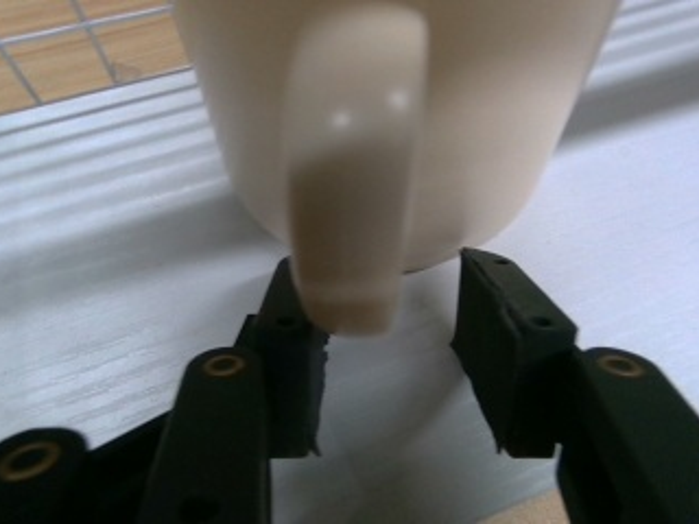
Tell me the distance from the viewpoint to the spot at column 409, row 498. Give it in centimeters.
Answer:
That's 9.3 cm.
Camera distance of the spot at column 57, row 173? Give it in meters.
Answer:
Close to 0.137 m.
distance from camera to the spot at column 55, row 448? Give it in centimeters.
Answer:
The camera is 5.3 cm from the spot at column 55, row 448.
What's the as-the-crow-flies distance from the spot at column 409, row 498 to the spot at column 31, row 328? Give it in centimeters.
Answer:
Approximately 9.7 cm.
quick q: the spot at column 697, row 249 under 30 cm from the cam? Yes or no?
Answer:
yes
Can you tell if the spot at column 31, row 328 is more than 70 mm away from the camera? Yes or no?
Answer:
yes
